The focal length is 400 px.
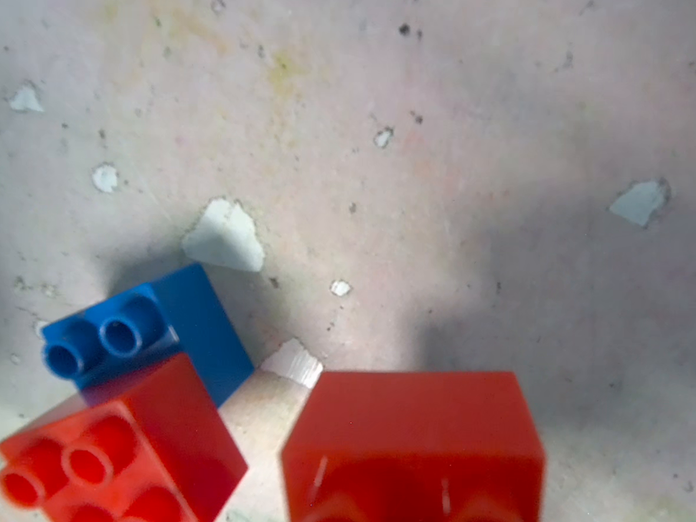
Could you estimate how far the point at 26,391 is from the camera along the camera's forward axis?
0.440 feet

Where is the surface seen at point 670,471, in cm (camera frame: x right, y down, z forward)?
(8.8, 5.3, 9.3)

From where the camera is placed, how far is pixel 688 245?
8.1 cm

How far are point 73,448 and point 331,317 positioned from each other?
56 mm

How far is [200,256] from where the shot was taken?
0.362 feet

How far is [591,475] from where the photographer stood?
0.321 ft

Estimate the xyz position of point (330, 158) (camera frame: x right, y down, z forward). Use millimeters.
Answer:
(-3, -22, 97)

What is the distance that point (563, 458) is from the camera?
99mm

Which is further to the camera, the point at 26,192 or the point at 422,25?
the point at 26,192

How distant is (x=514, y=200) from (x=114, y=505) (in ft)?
0.342

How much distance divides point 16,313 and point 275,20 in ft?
0.347

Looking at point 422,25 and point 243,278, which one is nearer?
point 422,25

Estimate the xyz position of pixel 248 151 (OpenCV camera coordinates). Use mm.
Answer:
(-22, -24, 101)

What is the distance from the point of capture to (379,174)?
95mm

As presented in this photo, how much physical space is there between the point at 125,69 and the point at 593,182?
4.34 inches

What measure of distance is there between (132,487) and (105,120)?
0.079 m

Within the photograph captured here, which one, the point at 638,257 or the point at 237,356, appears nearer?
the point at 638,257

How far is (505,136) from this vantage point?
0.284ft

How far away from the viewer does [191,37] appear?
99 millimetres

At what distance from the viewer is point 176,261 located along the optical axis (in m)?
0.112

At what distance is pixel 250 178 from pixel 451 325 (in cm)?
6.0
